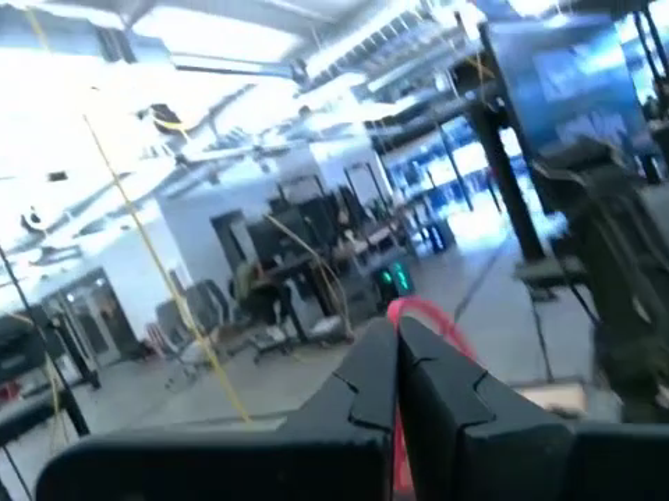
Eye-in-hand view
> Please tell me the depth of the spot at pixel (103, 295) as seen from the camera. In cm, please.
530.3 cm
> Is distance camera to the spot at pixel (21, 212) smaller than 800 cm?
yep
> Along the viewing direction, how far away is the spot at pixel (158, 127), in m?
4.885 m
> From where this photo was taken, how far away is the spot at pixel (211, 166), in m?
5.695 m
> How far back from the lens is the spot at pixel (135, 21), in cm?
405.1 cm
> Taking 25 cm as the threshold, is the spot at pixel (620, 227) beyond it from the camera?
yep
